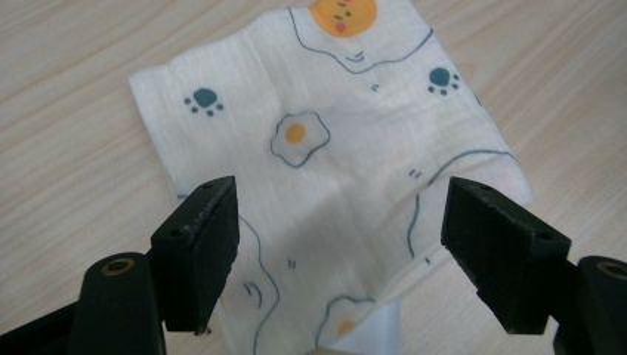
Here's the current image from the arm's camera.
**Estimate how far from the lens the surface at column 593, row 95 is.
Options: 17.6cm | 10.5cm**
17.6cm

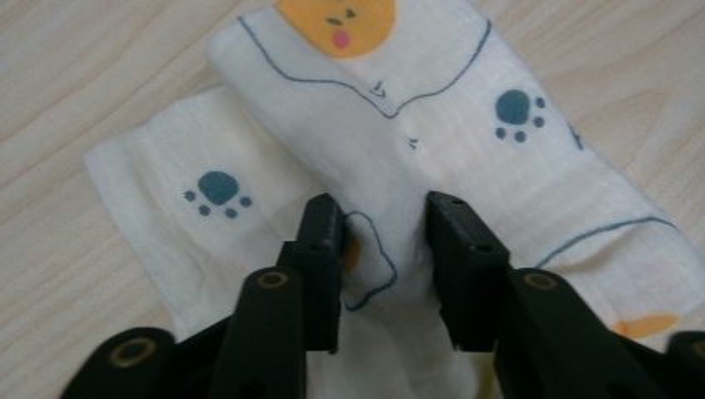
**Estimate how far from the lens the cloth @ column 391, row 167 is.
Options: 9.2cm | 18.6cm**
9.2cm

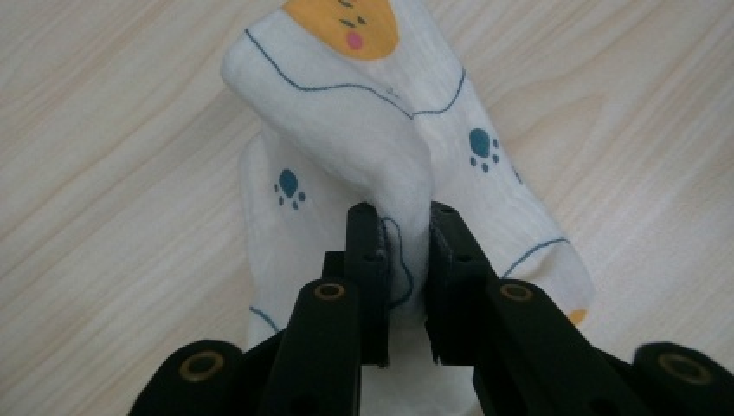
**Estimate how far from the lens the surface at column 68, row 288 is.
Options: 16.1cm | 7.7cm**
16.1cm

